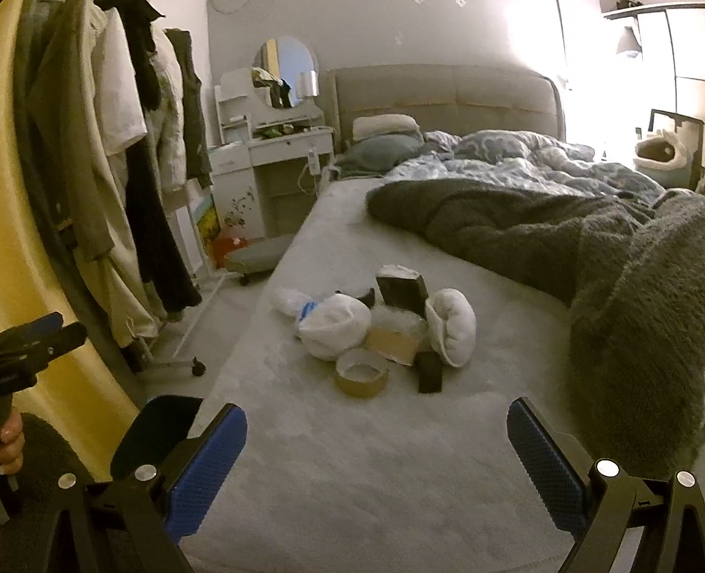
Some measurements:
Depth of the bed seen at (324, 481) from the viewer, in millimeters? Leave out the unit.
202
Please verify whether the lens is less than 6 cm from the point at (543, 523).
no
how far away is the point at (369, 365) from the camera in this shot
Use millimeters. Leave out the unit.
282
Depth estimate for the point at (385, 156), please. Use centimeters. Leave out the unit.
131.3
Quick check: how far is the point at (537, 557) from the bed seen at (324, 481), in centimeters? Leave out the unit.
15.9
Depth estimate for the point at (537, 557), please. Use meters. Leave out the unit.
0.120
